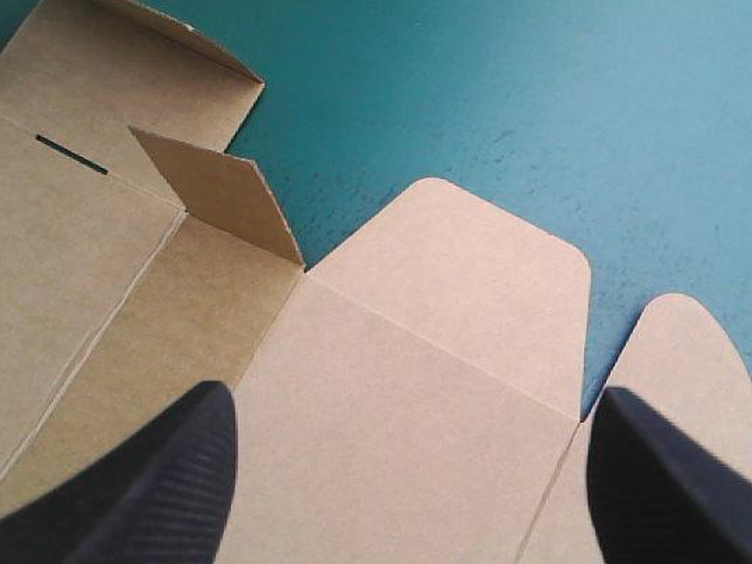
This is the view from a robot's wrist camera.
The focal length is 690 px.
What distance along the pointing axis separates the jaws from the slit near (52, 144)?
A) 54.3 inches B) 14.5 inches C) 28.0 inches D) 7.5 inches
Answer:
B) 14.5 inches
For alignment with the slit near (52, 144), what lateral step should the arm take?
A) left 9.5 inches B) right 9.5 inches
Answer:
A) left 9.5 inches
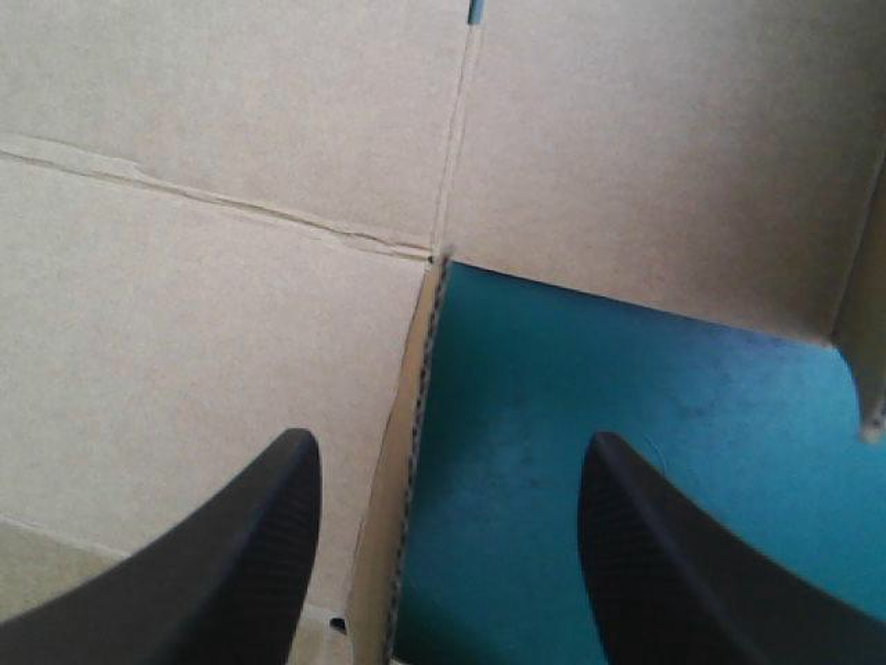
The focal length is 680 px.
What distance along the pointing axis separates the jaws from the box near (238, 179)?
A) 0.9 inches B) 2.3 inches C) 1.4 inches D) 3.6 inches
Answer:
D) 3.6 inches
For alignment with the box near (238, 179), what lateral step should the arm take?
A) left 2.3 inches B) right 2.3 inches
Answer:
A) left 2.3 inches
